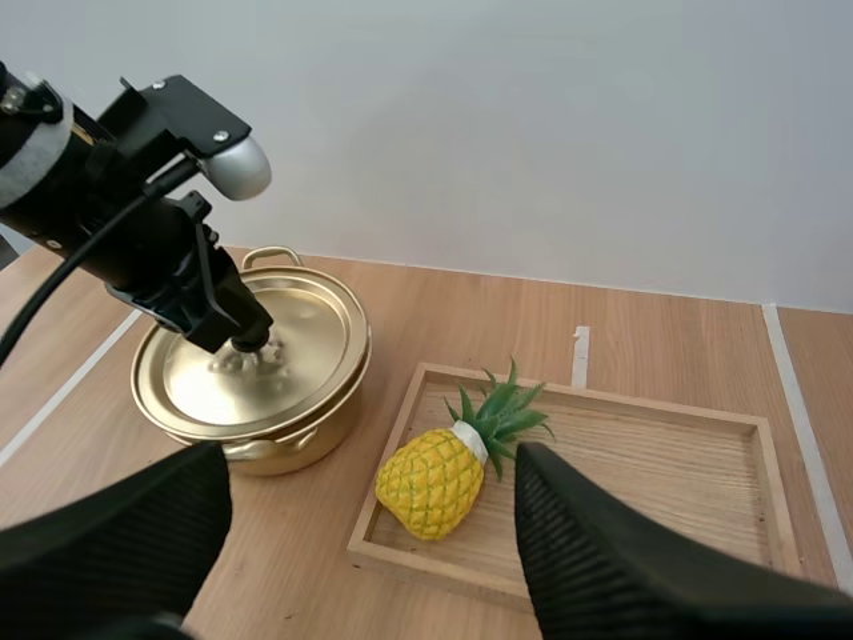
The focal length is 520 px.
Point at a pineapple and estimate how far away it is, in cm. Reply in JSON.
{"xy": [431, 480], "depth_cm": 31.0}
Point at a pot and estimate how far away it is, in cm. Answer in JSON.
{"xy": [280, 406], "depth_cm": 34.7}
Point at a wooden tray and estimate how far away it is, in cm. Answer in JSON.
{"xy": [691, 467], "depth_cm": 36.1}
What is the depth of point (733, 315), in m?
0.472
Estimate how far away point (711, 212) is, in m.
0.429
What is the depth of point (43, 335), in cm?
52.6
